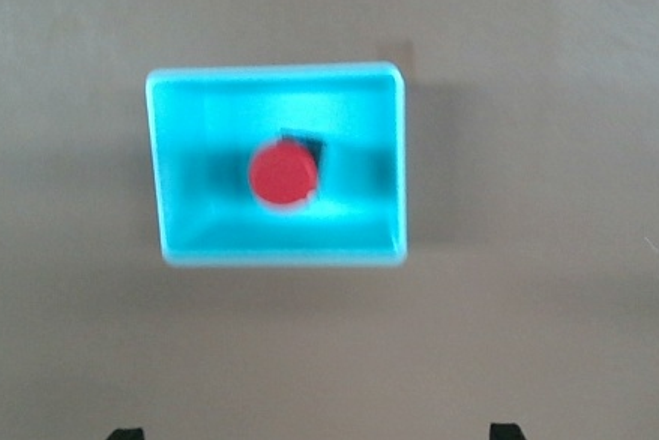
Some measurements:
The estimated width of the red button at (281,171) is 4.0 cm.
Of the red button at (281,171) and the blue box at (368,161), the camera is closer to the red button.
